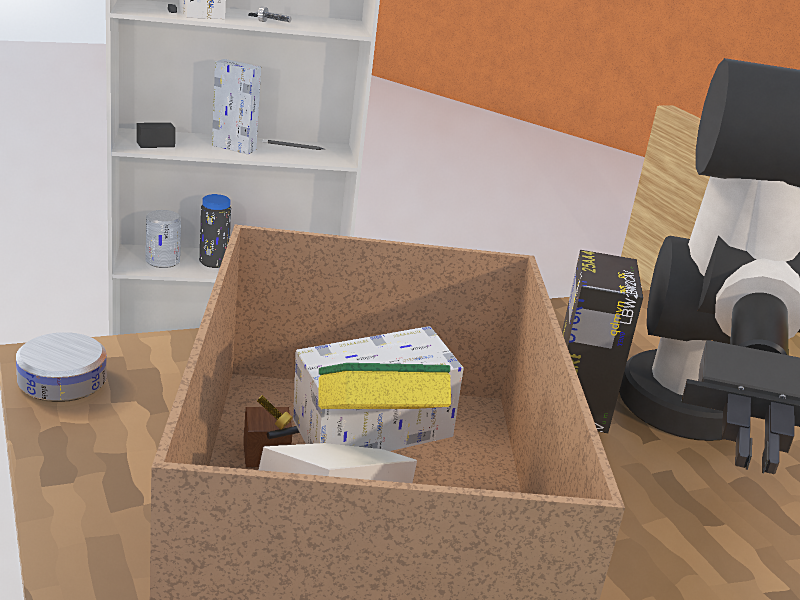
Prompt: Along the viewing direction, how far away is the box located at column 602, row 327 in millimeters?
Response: 970 mm

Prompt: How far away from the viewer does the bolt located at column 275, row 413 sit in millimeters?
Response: 869 mm

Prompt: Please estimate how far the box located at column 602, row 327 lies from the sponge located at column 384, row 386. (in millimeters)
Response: 326 mm

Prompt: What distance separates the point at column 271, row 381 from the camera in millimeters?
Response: 1026 mm

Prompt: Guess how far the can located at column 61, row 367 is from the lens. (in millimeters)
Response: 942 mm

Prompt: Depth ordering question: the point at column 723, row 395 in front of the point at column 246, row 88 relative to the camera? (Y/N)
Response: Y

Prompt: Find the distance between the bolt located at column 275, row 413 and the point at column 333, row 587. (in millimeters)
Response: 245 mm

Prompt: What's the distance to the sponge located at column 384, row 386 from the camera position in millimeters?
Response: 726 mm

